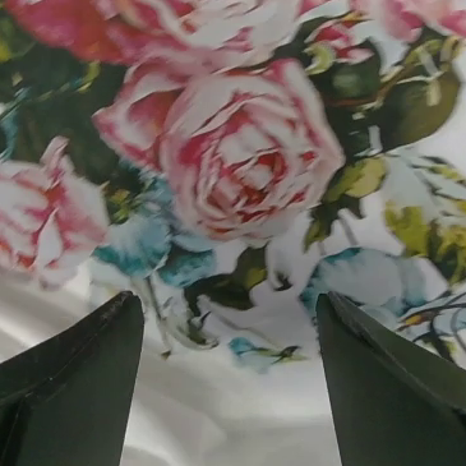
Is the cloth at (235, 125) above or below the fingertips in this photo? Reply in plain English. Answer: The cloth at (235, 125) appears above the fingertips in the photo.
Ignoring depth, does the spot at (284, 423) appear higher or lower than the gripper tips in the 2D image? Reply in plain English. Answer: The spot at (284, 423) is lower in the 2D image.
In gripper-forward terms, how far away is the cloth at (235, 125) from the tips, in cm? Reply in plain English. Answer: Roughly 4.6 cm ahead of the tips.
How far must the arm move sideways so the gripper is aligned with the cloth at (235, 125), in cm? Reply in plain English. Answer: Should be 0.2 cm to the right.
